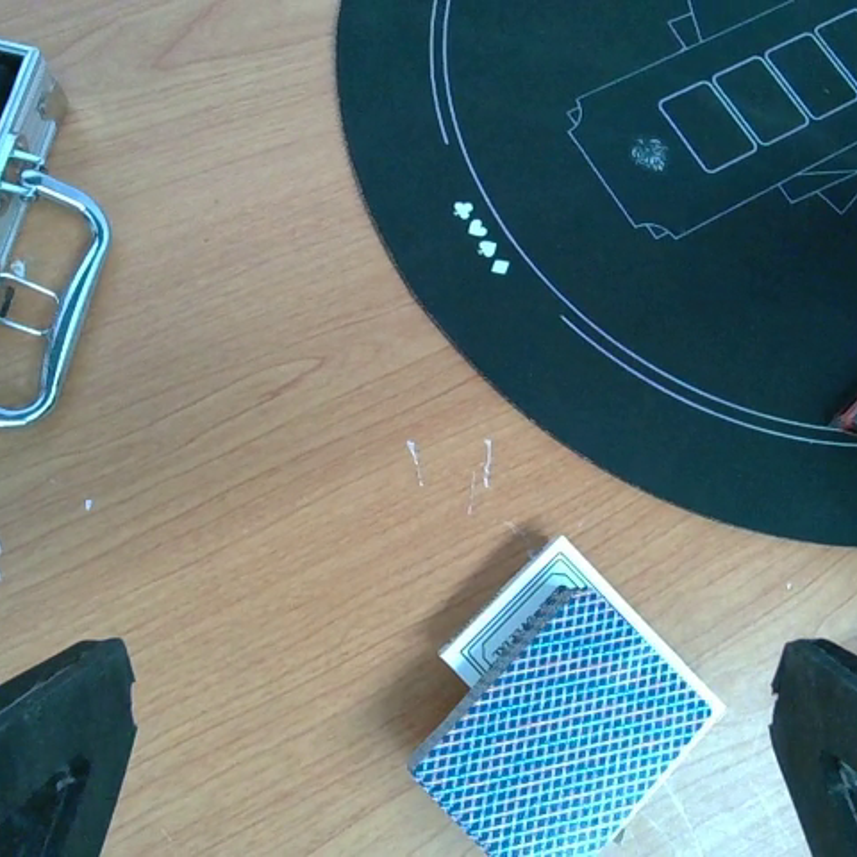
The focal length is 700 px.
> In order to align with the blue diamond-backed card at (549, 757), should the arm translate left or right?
right
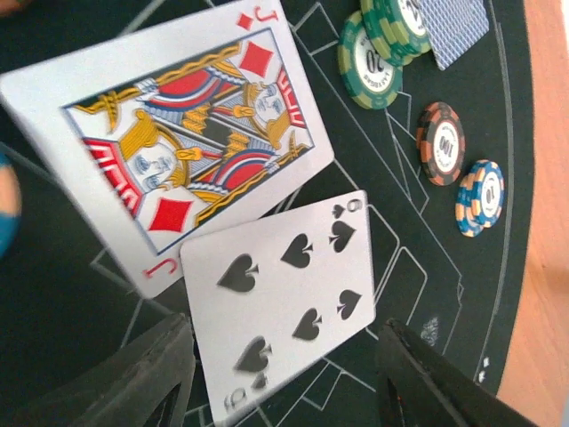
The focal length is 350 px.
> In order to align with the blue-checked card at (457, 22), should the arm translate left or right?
right
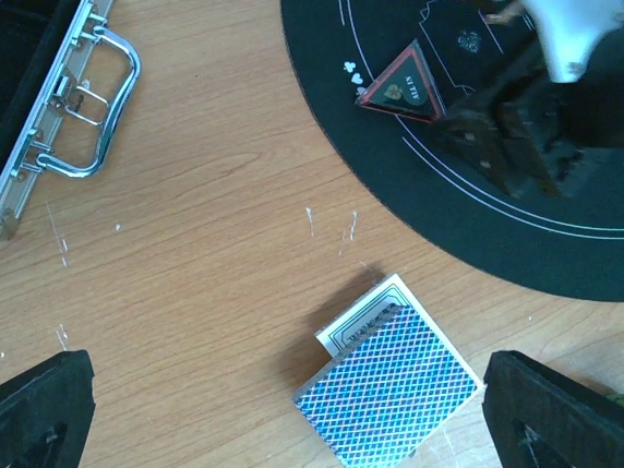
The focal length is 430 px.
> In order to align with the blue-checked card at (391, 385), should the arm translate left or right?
right
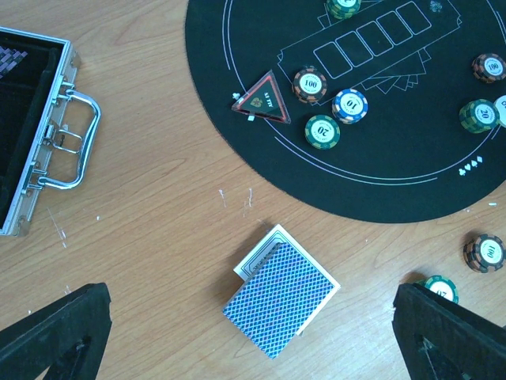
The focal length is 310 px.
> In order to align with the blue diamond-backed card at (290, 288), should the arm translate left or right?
right
